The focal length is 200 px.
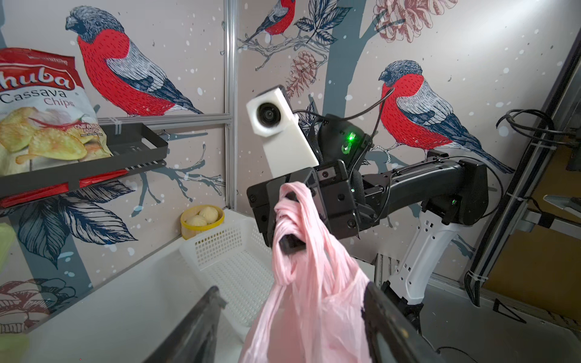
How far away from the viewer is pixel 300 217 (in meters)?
0.129

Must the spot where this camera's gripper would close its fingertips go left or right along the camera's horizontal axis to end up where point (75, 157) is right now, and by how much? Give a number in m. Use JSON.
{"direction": "left", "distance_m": 0.405}

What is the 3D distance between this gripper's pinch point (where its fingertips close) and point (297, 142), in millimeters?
130

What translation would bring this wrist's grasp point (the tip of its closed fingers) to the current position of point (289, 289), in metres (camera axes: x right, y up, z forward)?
(0.000, -0.009, 0.021)

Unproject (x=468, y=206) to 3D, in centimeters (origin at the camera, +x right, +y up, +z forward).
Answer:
(32.1, -4.9, 36.5)

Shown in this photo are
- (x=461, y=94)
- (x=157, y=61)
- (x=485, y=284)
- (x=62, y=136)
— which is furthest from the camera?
(x=485, y=284)

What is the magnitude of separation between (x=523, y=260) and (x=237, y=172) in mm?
1095

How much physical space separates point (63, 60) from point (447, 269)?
1.221 metres

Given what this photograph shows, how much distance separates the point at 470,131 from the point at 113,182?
107.0 centimetres

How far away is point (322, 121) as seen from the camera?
28.0cm

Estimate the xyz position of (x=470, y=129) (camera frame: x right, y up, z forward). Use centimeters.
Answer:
(53.5, 13.4, 60.3)

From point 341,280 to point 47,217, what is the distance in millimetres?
721

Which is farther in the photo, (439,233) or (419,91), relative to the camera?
(419,91)

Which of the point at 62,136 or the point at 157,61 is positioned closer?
the point at 62,136

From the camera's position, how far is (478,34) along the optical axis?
1.781 feet

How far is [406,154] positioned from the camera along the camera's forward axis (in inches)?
27.22

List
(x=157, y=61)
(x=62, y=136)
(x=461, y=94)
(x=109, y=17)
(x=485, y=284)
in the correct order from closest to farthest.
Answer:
(x=62, y=136)
(x=109, y=17)
(x=461, y=94)
(x=157, y=61)
(x=485, y=284)

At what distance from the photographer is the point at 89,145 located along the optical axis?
40.9cm

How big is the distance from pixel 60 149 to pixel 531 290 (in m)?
1.287

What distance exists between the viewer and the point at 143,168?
20.29 inches

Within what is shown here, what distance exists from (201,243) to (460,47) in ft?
3.041

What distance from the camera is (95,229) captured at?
1.917 ft

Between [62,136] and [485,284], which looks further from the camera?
[485,284]

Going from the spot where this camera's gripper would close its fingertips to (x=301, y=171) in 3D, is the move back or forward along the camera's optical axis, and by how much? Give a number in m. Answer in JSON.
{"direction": "forward", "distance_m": 0.090}

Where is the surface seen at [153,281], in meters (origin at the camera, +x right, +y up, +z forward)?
(-0.404, -0.289, 0.606)

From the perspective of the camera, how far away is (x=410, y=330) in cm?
6.8

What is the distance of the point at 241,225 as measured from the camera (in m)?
0.752
